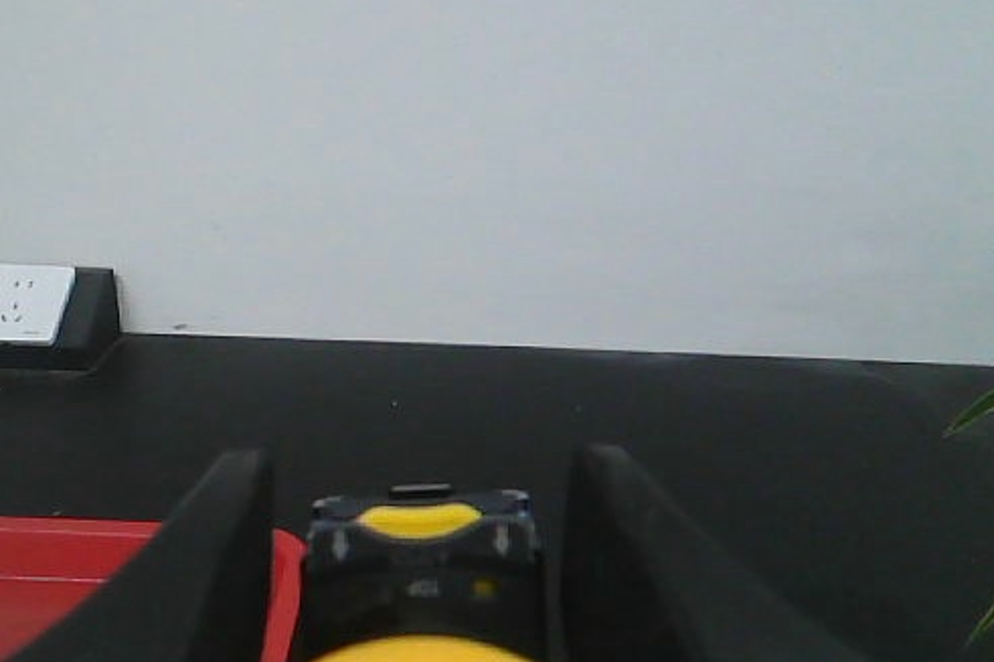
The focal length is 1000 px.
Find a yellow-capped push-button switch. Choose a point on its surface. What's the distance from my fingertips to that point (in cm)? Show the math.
Where the fingertips would meet: pixel (422, 523), depth ≈ 12.0 cm
Yellow-capped push-button switch: pixel (391, 519), depth ≈ 11.5 cm
Ahead = object depth - fingertip depth = 11.5 - 12.0 = -0.5 cm
Right of the fingertips ≈ -0.4 cm
Down from the fingertips ≈ -0.2 cm
Total distance = sqrt(ahead^2 + right^2 + down^2) = sqrt((-0.5)^2 + (-0.4)^2 + (-0.2)^2) = 0.7 cm
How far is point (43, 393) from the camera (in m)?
0.870
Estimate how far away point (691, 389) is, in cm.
89.5
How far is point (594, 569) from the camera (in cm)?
10.6
